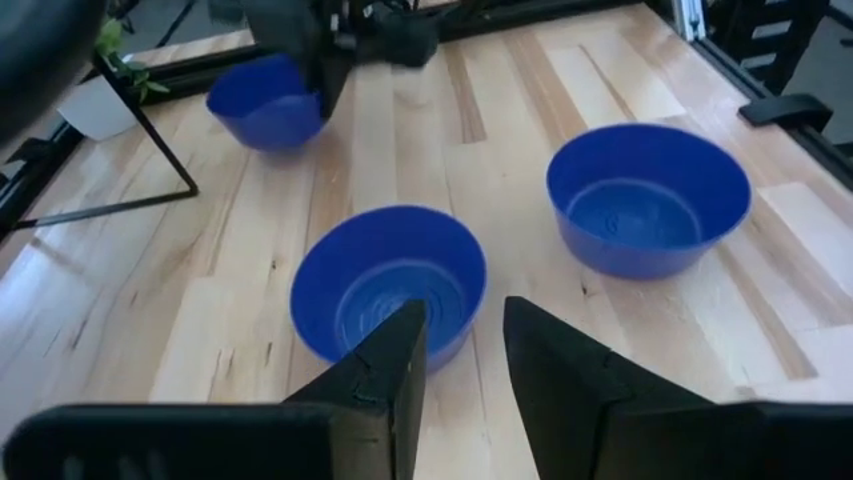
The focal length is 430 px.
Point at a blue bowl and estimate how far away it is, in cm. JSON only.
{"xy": [649, 191], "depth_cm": 33.6}
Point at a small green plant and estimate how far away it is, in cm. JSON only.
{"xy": [131, 71], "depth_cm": 56.7}
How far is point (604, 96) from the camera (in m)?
0.43
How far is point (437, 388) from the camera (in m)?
0.27
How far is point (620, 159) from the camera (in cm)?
33.6
